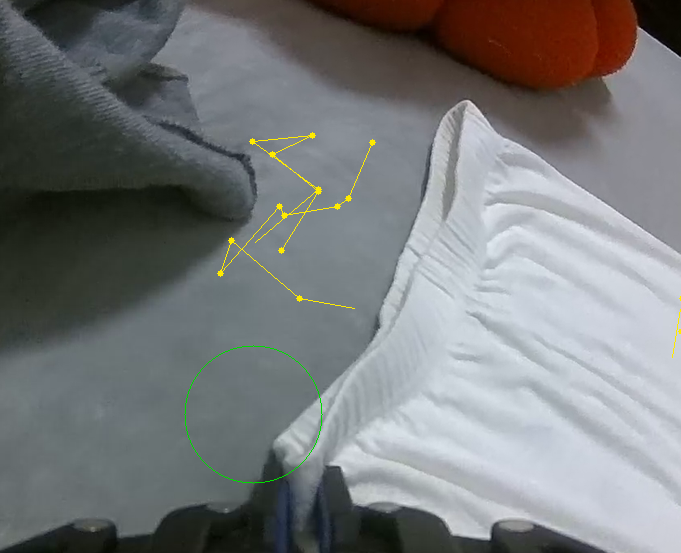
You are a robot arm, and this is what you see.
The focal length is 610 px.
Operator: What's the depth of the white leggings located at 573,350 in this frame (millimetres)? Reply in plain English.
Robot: The camera is separated from the white leggings located at 573,350 by 219 millimeters.
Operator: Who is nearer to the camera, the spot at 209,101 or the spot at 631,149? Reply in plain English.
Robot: Between the spot at 209,101 and the spot at 631,149, the one that comes first in depth is the spot at 209,101.
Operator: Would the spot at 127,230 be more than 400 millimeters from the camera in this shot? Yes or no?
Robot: no
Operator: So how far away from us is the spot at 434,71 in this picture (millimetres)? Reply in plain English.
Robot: The spot at 434,71 sits 345 millimeters from the camera.
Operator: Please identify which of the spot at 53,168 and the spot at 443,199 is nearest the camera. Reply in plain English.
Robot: Comparing the spot at 53,168 and the spot at 443,199, the smaller distance from the camera belongs to the spot at 53,168.
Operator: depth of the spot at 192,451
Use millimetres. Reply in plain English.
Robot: The camera sees the spot at 192,451 at a depth of 143 millimeters.
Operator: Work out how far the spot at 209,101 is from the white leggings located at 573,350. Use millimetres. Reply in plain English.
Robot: The 3D distance between the spot at 209,101 and the white leggings located at 573,350 comes to 179 millimeters.
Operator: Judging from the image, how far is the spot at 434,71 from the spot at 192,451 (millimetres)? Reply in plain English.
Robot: The spot at 192,451 lies at a distance from the spot at 434,71 of about 278 millimeters.
